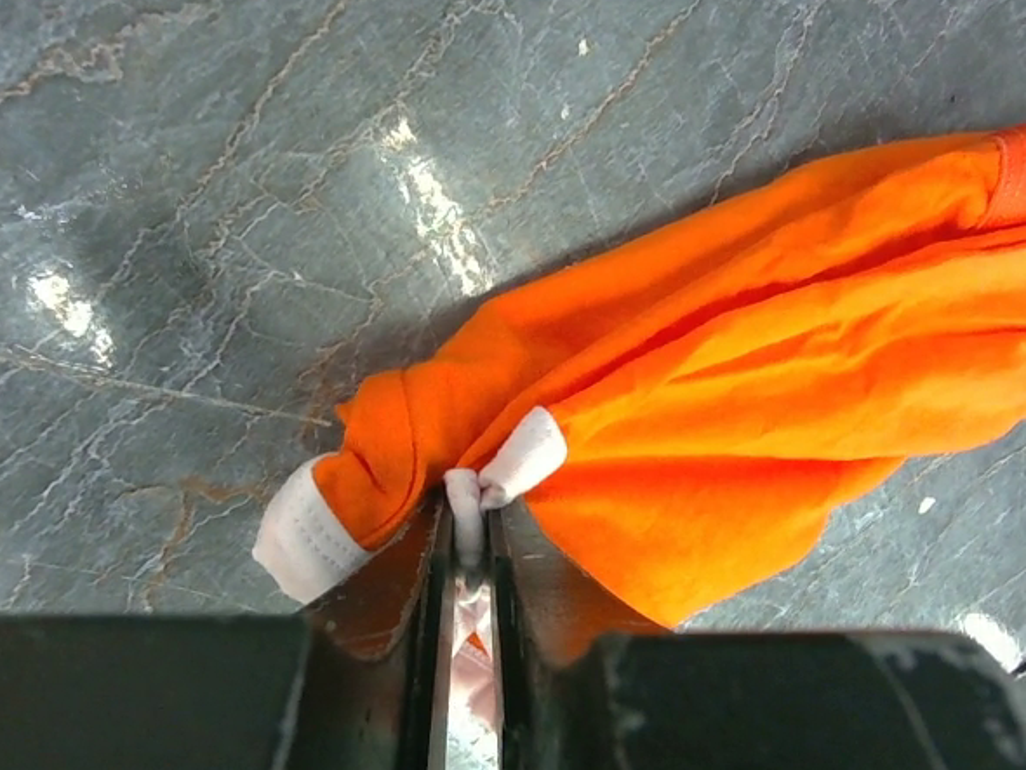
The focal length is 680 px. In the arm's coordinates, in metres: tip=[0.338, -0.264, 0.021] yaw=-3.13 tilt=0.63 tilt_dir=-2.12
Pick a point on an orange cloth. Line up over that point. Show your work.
Orange cloth: at (738, 369)
Spot straight below the gripper: (456, 473)
Error right in the image ≈ 0.058 m
Error up in the image ≈ 0.024 m
Image right, in the arm's axes = (cos(yaw), sin(yaw)) = (cos(-3.13), sin(-3.13)) = (-1.000, -0.012)
Image up, in the arm's axes = (-sin(yaw), cos(yaw)) = (0.012, -1.000)
Move = error right · image right + error up · image up = 0.058 · (-1.000, -0.012) + 0.024 · (0.012, -1.000) = (-0.058, -0.025) m
Target = tip + move = (0.338, -0.264) + (-0.058, -0.025) = (0.280, -0.289) m
Distance to move = √((-0.058)² + (-0.025)²) = 0.063 m
Lined up before the move (within 0.02 m)? 0.063 ≥ 0.02, so no
